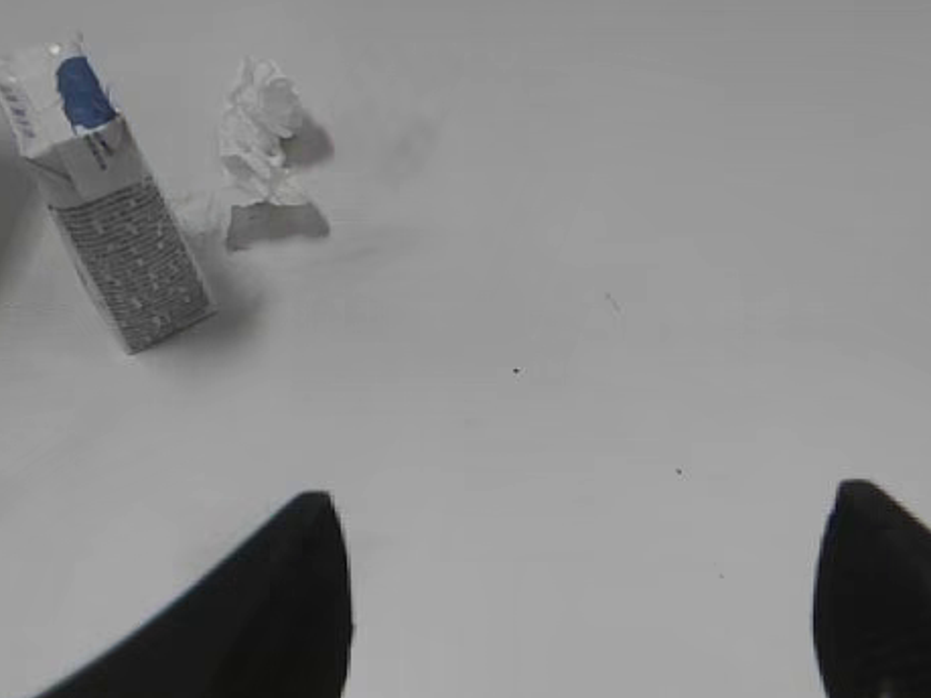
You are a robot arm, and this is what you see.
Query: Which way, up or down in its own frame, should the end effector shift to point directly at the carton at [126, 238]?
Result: down
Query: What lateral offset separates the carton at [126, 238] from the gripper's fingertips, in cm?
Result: 16.7 centimetres to the left
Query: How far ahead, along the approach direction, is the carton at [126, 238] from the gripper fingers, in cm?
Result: 26.3 centimetres
